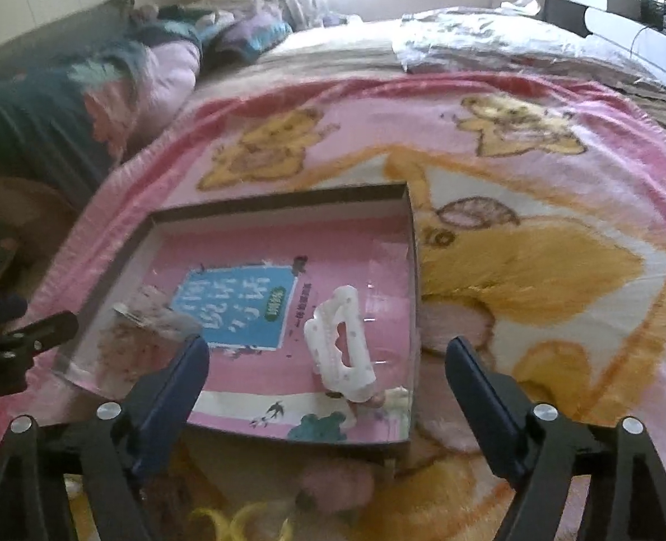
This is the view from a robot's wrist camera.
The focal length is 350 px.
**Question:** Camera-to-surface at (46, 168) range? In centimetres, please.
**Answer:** 37.7 cm

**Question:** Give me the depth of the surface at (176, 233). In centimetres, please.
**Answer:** 37.6 cm

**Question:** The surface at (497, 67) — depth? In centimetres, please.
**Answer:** 56.4 cm

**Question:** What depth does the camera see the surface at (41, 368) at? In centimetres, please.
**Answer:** 27.3 cm

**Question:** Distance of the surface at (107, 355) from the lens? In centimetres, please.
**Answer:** 24.1 cm

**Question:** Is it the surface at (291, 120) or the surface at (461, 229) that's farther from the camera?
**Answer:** The surface at (291, 120)

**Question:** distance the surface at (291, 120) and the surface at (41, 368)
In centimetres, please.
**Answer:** 52.2 cm

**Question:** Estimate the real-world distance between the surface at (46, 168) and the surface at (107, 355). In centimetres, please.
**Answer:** 36.4 cm

